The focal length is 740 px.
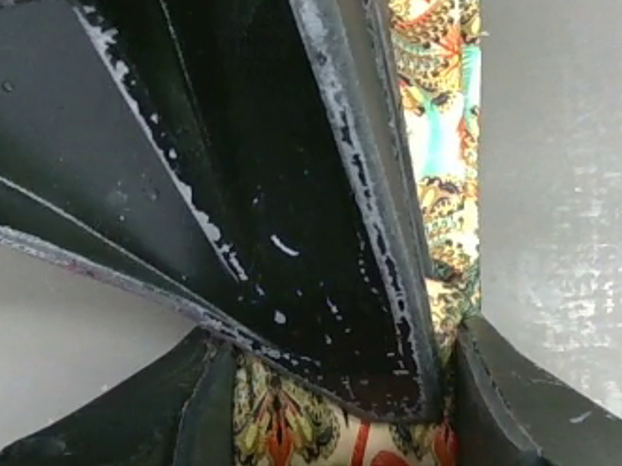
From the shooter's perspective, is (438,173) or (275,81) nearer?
(275,81)

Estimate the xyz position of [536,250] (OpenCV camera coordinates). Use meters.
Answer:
(0.046, 0.004, 0.148)

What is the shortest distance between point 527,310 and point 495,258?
0.013 meters

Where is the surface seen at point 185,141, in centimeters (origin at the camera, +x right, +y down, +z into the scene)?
(-1.6, -1.2, 9.3)

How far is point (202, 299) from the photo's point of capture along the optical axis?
10.7 centimetres

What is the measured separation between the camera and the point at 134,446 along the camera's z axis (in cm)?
7.7

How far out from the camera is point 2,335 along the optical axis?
0.169m

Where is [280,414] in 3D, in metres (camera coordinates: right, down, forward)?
(-0.005, 0.030, 0.123)

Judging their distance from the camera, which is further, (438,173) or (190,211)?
(438,173)

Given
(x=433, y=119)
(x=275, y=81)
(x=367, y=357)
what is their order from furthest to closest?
(x=433, y=119), (x=367, y=357), (x=275, y=81)

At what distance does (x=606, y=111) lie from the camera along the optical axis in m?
0.144

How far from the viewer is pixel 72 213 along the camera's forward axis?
101mm

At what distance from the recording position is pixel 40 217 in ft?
0.324

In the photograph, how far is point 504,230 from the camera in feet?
0.488

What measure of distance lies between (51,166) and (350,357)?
5.1cm

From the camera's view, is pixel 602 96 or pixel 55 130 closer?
pixel 55 130

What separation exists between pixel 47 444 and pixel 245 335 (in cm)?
3.8

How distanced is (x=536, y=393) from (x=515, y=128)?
0.231 ft

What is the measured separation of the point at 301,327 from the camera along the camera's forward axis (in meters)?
0.110

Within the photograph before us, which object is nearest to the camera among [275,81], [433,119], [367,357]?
[275,81]

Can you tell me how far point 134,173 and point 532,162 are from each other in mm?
85

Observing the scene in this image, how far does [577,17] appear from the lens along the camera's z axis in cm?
14.4
